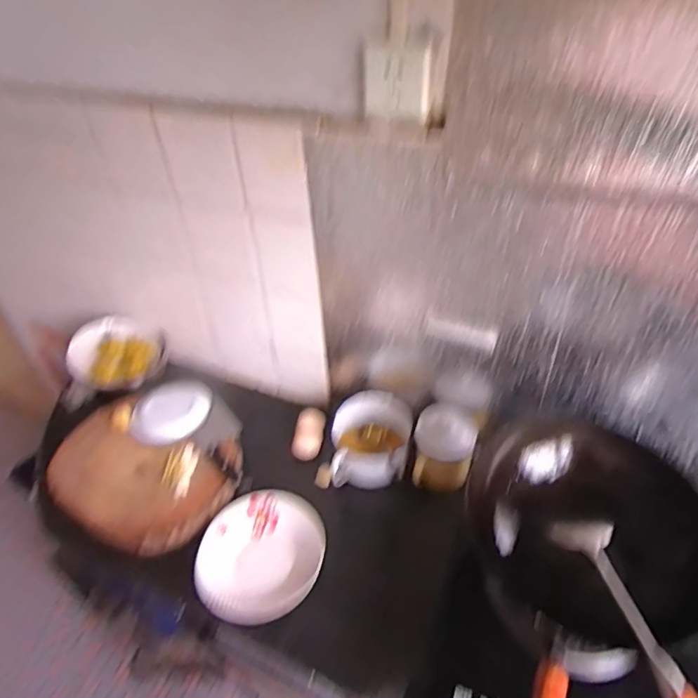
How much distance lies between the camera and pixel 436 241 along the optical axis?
0.746m

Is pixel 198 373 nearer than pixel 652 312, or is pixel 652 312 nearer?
pixel 652 312

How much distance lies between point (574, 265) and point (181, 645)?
1269 millimetres

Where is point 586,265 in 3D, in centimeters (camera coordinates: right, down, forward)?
(31.1, -11.0, 67.2)

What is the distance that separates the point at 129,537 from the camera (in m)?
0.830

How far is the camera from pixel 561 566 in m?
0.704

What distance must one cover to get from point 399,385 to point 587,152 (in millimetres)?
514

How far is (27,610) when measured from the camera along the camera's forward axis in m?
1.467

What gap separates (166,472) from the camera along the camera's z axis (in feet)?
2.883

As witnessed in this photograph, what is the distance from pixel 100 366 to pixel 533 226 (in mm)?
877

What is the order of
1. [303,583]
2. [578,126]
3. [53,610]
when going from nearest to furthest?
[578,126] < [303,583] < [53,610]

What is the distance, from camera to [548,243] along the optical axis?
26.52 inches

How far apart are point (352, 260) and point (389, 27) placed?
33.7cm

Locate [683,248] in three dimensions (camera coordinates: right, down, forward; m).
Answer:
(0.398, -0.119, 0.611)

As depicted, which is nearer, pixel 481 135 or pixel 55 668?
pixel 481 135

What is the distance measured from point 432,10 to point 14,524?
1.765 metres

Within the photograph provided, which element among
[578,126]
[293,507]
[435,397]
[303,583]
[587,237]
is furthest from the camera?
[435,397]

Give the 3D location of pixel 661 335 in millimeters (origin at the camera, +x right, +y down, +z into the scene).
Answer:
(421, -18, 691)

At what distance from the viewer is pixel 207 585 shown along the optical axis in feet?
2.528

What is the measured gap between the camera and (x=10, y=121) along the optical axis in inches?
43.64

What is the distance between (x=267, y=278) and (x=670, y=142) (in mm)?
635

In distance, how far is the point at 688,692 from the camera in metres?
0.479

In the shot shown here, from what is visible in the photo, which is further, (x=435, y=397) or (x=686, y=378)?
(x=435, y=397)
